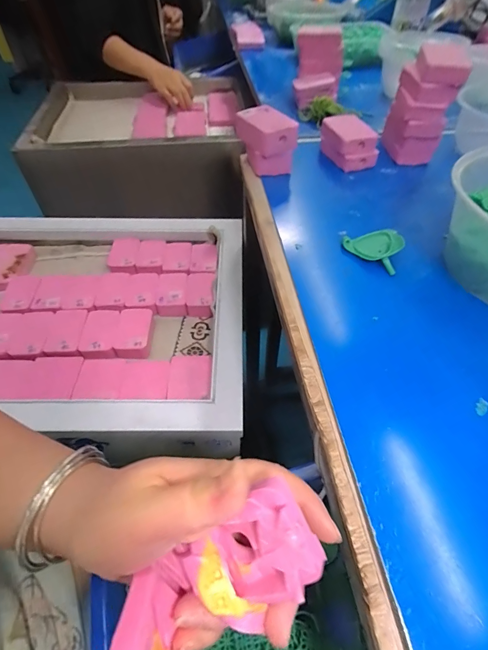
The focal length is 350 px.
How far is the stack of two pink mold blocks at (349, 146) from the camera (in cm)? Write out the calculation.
Opposite edges: (320, 143), (377, 143)
Real size ≈ 7.3 cm
Size in the image = 377 − 320 = 57 px
Depth = focal length × real size ÷ size in the image = 350 × 7.3 ÷ 57 = 44.8 cm
